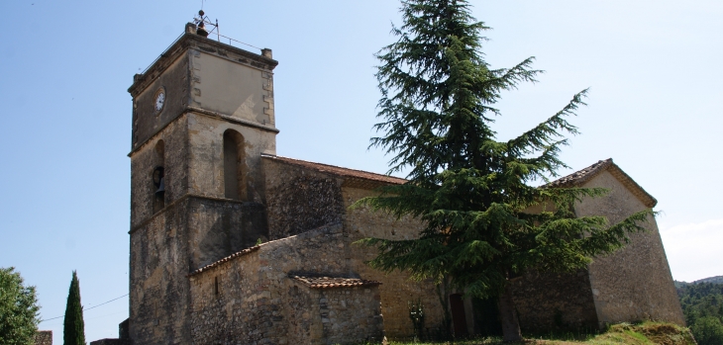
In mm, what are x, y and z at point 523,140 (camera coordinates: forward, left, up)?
(12867, -3699, 724)

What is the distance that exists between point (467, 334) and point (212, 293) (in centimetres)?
822

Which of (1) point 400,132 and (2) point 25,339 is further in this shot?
(2) point 25,339

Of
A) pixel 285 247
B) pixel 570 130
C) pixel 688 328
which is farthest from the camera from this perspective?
pixel 688 328

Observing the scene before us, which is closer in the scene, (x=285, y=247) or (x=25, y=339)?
(x=285, y=247)

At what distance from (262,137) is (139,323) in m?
7.87

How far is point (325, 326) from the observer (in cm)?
1372

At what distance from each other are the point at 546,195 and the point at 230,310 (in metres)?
8.87

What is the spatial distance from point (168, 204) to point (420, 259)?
10.6 metres

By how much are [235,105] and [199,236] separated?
17.8 ft

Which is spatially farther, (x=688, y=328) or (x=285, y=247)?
(x=688, y=328)

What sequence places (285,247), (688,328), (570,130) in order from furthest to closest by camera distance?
(688,328) → (285,247) → (570,130)

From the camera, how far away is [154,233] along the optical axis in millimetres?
19781

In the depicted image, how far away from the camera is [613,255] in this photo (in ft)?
56.2

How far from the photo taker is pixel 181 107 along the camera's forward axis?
64.8 ft

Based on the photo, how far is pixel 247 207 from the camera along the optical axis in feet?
64.1

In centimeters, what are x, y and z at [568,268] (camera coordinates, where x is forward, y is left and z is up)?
(1241, -457, -212)

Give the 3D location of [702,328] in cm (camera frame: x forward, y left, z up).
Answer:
(4719, -2859, -1311)

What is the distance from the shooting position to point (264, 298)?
14.4m

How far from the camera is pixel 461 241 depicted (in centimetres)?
1264

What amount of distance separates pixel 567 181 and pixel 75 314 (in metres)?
17.8

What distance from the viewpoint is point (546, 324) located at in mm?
16781

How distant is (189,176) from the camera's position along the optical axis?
1856 cm
